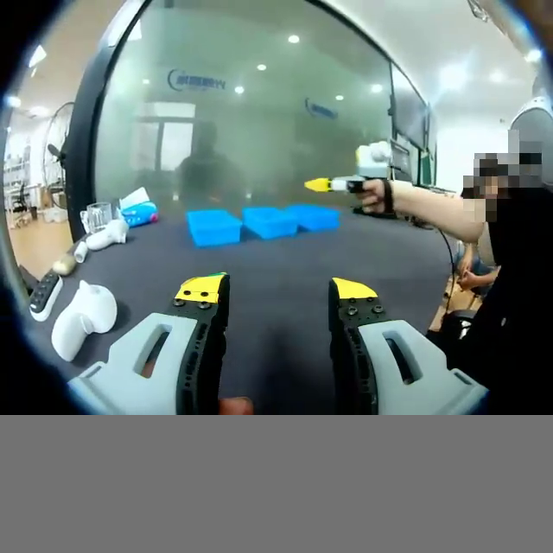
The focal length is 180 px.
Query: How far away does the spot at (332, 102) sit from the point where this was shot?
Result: The spot at (332, 102) has a depth from the camera of 90.2 cm.
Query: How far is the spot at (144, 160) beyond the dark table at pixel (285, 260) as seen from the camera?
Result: Taking the dark table at pixel (285, 260) as the reference, the spot at (144, 160) is farther away by 10.6 cm.
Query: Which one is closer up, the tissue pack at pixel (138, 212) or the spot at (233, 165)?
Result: Comparing the tissue pack at pixel (138, 212) with the spot at (233, 165), the nearer to the camera is the tissue pack at pixel (138, 212).
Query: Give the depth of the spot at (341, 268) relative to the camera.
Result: The distance from the camera to the spot at (341, 268) is 36.3 cm.
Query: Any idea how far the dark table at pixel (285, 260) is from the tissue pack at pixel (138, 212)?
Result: The dark table at pixel (285, 260) and the tissue pack at pixel (138, 212) are 47.9 cm apart.
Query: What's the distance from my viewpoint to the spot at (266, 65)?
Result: The spot at (266, 65) appears at a camera distance of 69.5 cm.
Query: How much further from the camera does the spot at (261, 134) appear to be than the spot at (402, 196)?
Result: The spot at (261, 134) is farther from the camera than the spot at (402, 196) by 41.0 cm.
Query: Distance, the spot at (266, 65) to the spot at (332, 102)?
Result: The estimated distance from the spot at (332, 102) to the spot at (266, 65) is 42.4 cm.
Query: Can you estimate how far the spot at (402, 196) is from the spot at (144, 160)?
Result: Measured in 3D, the distance from the spot at (144, 160) to the spot at (402, 196) is 79.3 cm.
